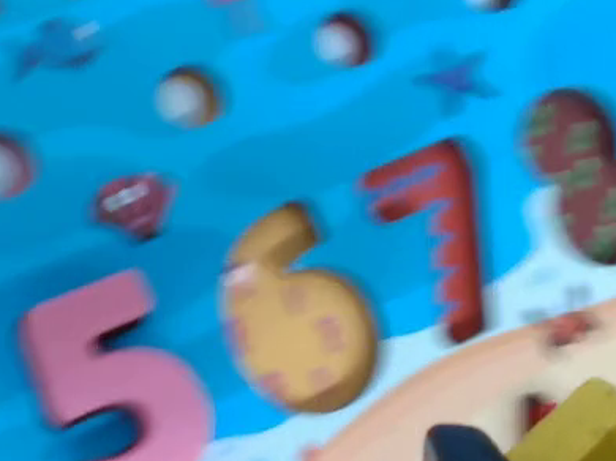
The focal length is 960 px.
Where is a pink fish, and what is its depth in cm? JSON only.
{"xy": [135, 201], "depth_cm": 17.6}
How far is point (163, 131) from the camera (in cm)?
18.1
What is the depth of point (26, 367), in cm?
16.3
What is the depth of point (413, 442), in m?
0.18
